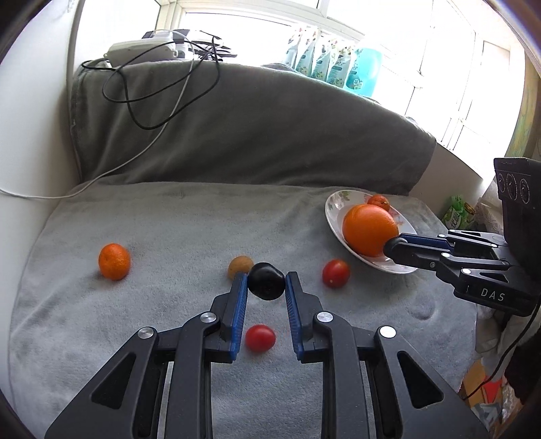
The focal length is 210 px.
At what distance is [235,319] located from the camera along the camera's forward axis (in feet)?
0.26

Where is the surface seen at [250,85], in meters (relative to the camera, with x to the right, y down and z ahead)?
(-0.025, -0.207, 0.260)

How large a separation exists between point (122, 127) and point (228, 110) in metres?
0.17

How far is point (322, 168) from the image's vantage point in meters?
0.39

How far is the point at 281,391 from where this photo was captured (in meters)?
0.13

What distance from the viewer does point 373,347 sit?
6.1 centimetres

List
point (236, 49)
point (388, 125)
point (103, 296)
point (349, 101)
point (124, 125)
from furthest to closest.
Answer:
point (236, 49), point (388, 125), point (349, 101), point (124, 125), point (103, 296)

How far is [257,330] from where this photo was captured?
0.501ft

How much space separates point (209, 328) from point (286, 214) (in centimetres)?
23.4

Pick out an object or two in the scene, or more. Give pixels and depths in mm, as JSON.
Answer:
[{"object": "plush blanket", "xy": [169, 220], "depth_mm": 244}]

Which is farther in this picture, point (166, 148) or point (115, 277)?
point (166, 148)

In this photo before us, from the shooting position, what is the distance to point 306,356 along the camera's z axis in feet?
0.21

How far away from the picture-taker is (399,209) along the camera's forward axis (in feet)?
1.31

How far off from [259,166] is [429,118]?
1.74 m

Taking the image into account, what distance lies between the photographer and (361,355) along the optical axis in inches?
2.45

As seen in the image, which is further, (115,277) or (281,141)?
(281,141)

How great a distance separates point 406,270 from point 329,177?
24.9 centimetres

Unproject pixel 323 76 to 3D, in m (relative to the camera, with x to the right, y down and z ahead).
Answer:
(0.202, -0.525, 0.583)
